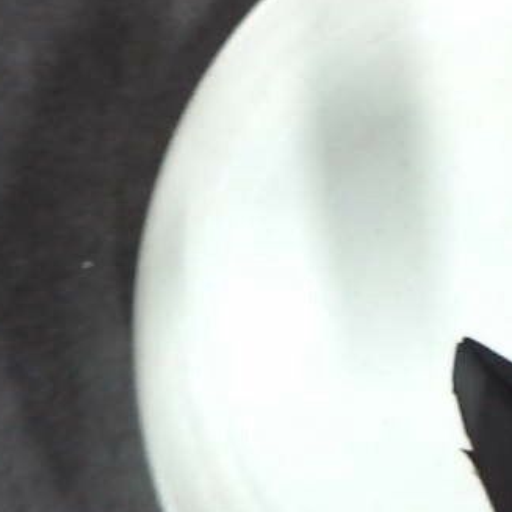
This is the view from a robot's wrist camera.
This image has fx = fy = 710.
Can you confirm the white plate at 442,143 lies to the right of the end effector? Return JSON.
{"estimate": true}
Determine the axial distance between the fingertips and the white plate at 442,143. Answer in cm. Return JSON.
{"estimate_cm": 6.7}
